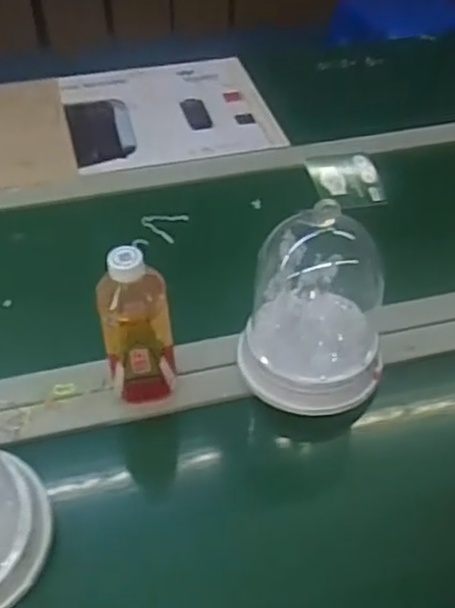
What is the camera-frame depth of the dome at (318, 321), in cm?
72.0
